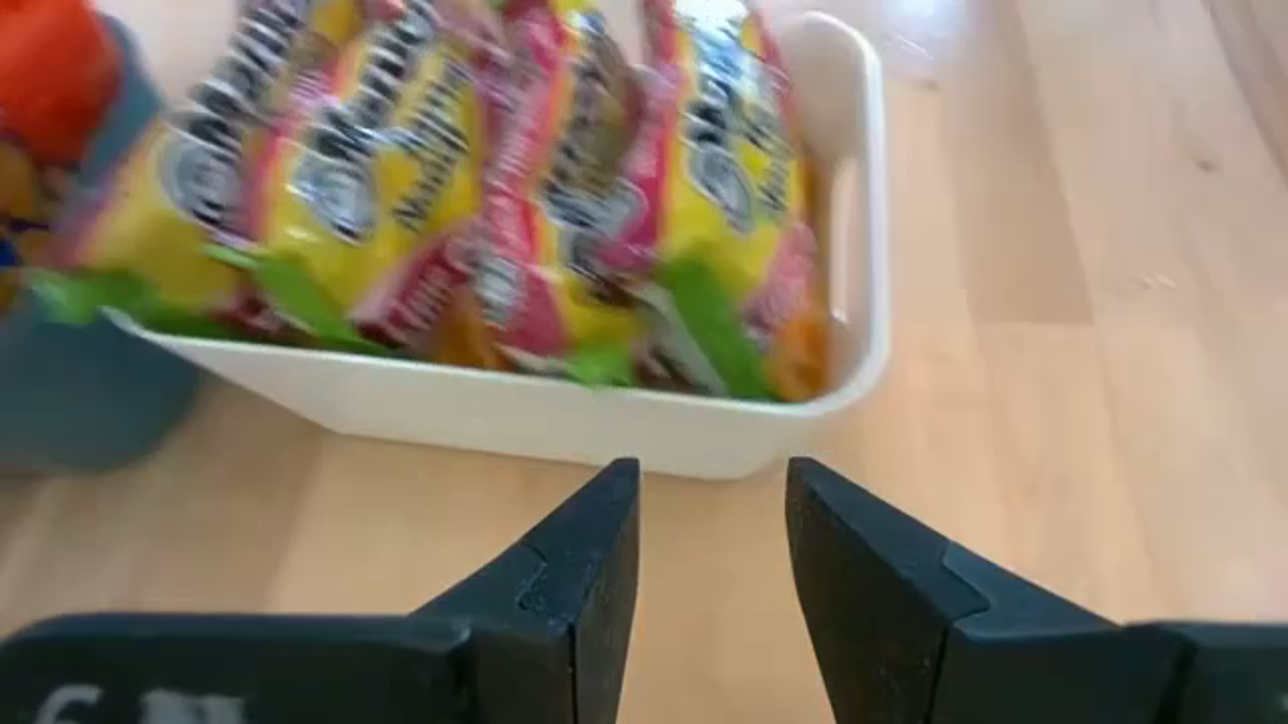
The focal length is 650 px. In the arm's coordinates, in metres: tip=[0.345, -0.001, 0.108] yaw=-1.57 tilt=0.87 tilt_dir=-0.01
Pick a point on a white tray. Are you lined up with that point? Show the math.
White tray: pixel (846, 302)
Where the gripper would land, going straight down: (679, 606)
Gap right in the picture ≈ 0.045 m
Gap up in the picture ≈ 0.070 m
Picture right, in the arm's axes = (cos(yaw), sin(yaw)) = (cos(-1.57), sin(-1.57)) = (0.001, -1.000)
Picture up, in the arm's axes = (-sin(yaw), cos(yaw)) = (1.000, 0.001)
Move = gap right × picture right + gap up × picture up = 0.045 × (0.001, -1.000) + 0.070 × (1.000, 0.001) = (0.070, -0.045) m
Goal = tip + move = (0.345, -0.001) + (0.070, -0.045) = (0.415, -0.046) m
Length of the move = √(0.070² + (-0.045)²) = 0.083 m
Lined up (within 0.02 m)? 0.083 ≥ 0.02, so no
